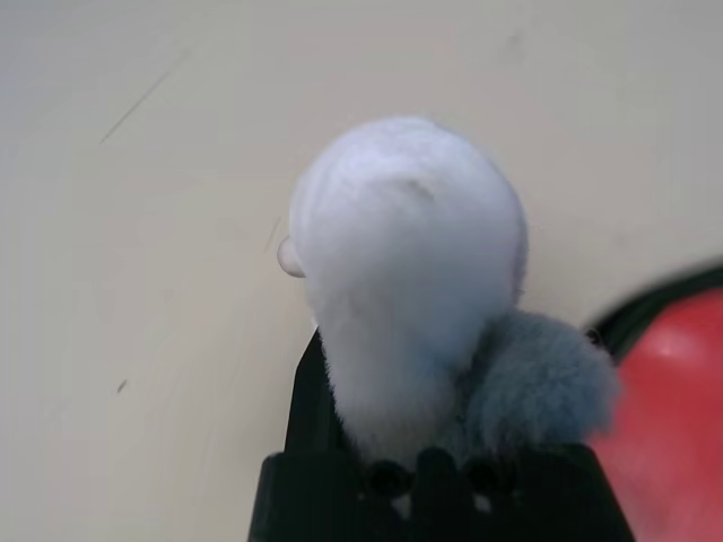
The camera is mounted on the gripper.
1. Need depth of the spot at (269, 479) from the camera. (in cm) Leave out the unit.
6.2
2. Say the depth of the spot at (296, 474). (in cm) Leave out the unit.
6.2
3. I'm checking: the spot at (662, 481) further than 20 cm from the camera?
no
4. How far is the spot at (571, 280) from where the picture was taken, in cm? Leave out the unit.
17.5
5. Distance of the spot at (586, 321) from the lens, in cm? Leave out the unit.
16.6
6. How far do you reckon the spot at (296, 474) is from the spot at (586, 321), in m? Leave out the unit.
0.140
